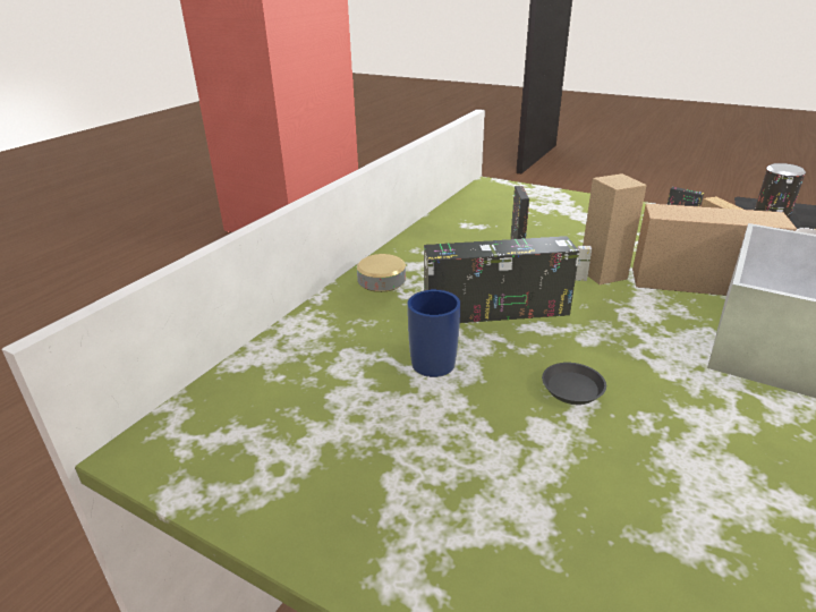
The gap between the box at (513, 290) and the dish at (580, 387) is 0.135 metres.
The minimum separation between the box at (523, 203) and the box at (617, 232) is 0.100 metres.
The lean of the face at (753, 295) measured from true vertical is 1°.
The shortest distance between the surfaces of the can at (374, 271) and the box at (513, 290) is 0.075 metres.
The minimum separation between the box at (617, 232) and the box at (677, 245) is 0.011 metres.
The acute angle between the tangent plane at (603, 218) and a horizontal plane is 90°.
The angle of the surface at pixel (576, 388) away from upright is 90°.
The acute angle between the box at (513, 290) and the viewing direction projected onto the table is 85°.
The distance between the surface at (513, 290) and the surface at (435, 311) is 0.149 metres.
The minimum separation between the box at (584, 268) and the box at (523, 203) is 0.097 metres.
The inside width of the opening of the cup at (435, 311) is 0.062 metres.
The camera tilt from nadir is 59°.
